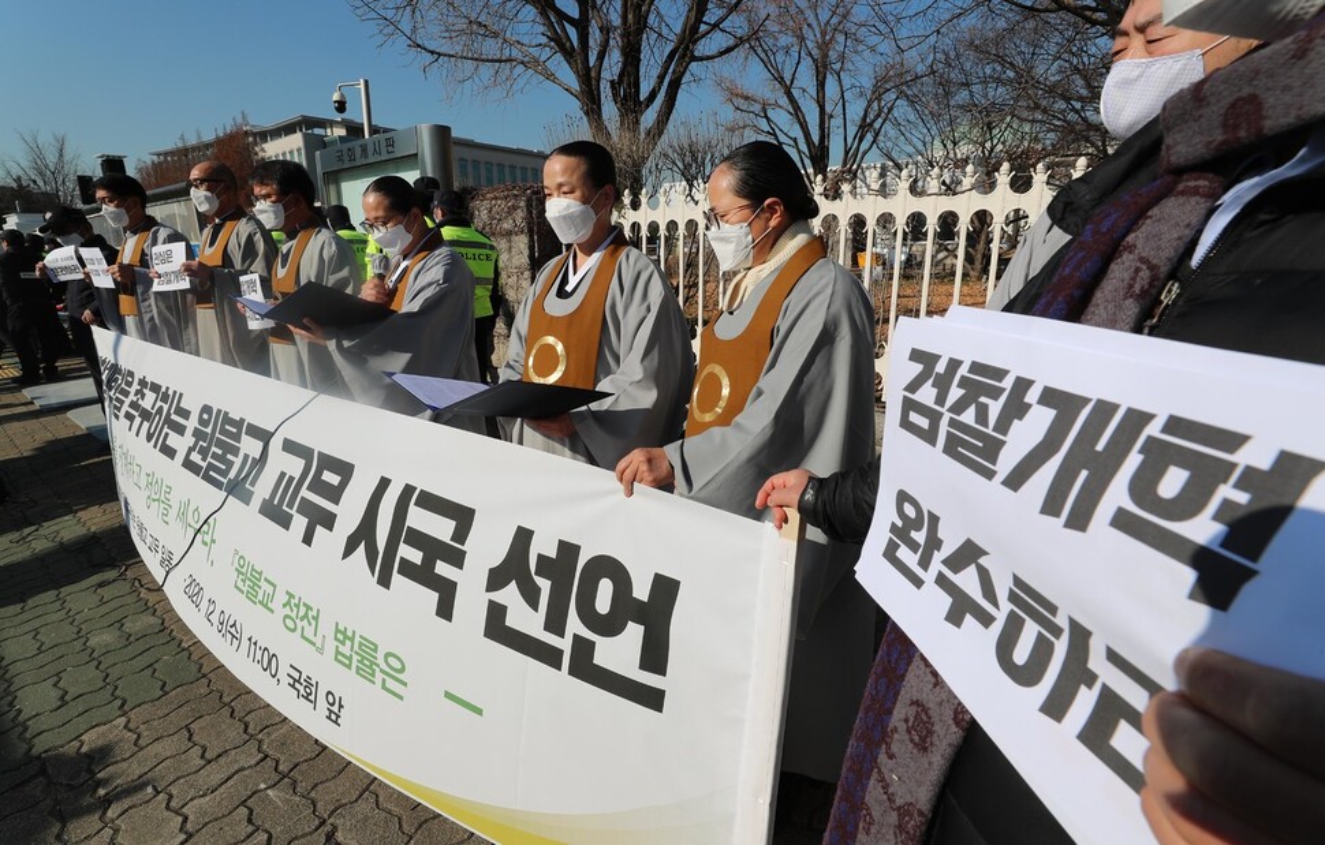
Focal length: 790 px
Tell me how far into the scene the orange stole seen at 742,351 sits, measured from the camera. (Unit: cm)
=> About 130.9 centimeters.
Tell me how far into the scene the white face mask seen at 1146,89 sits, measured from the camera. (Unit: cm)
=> About 83.4 centimeters.
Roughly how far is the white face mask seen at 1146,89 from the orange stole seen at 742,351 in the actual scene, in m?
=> Roughly 0.649 meters in a straight line.
